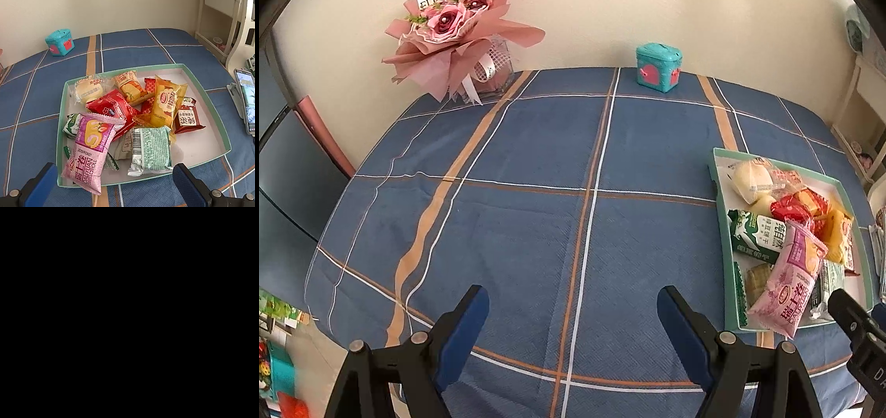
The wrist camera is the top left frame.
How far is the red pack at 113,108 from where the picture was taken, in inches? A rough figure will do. 9 inches
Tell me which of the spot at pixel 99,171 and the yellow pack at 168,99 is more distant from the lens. the yellow pack at 168,99
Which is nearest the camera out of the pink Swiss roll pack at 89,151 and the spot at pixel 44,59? the pink Swiss roll pack at 89,151
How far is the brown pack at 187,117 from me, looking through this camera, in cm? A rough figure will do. 23 centimetres
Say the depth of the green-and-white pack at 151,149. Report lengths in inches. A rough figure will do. 7 inches
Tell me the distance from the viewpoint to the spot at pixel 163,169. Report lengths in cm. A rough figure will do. 16 centimetres
